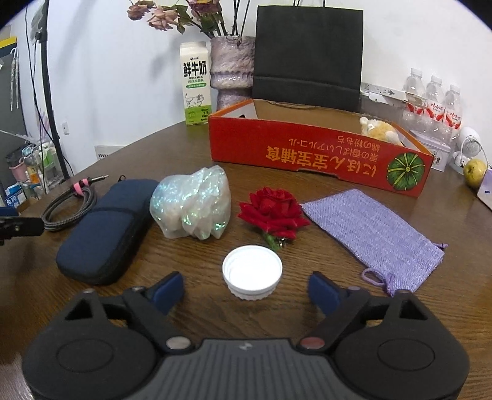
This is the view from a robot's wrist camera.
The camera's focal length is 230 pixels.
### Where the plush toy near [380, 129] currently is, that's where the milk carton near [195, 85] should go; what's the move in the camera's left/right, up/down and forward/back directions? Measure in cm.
31.0 right; 22.7 down; 24.8 back

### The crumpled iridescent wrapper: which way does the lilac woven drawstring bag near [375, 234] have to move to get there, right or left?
left

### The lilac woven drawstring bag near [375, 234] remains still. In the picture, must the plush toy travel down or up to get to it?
down

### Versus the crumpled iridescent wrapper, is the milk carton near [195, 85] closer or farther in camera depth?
farther

